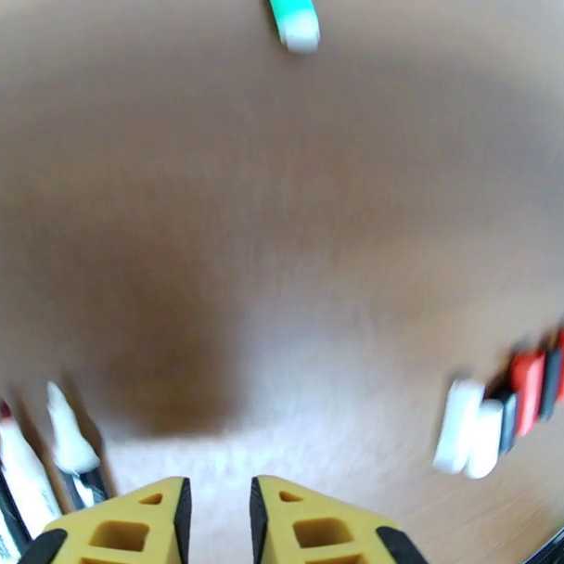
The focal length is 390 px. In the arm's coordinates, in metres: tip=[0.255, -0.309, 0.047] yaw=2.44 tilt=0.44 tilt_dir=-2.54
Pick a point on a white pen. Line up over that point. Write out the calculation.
White pen: at (75, 456)
Where the gripper would land: (216, 429)
Offset right in the picture ≈ -0.048 m
Offset up in the picture ≈ -0.005 m
Picture right, in the arm's axes = (cos(yaw), sin(yaw)) = (cos(2.44), sin(2.44)) = (-0.764, 0.645)
Picture up, in the arm's axes = (-sin(yaw), cos(yaw)) = (-0.645, -0.764)
Move = offset right × picture right + offset up × picture up = -0.048 × (-0.764, 0.645) + (-0.005) × (-0.645, -0.764) = (0.040, -0.027) m
New position = tip + move = (0.255, -0.309) + (0.040, -0.027) = (0.295, -0.336) m
Length of the move = √(0.040² + (-0.027)²) = 0.048 m
Lined up before moving (within 0.02 m)? 0.048 ≥ 0.02, so no
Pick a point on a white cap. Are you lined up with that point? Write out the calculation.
White cap: at (299, 32)
Where the gripper would land: (216, 429)
Offset right in the picture ≈ 0.027 m
Offset up in the picture ≈ 0.140 m
Picture right, in the arm's axes = (cos(yaw), sin(yaw)) = (cos(2.44), sin(2.44)) = (-0.764, 0.645)
Picture up, in the arm's axes = (-sin(yaw), cos(yaw)) = (-0.645, -0.764)
Move = offset right × picture right + offset up × picture up = 0.027 × (-0.764, 0.645) + 0.140 × (-0.645, -0.764) = (-0.111, -0.090) m
New position = tip + move = (0.255, -0.309) + (-0.111, -0.090) = (0.144, -0.399) m
Length of the move = √((-0.111)² + (-0.090)²) = 0.143 m
Lined up (within 0.02 m)? 0.143 ≥ 0.02, so no
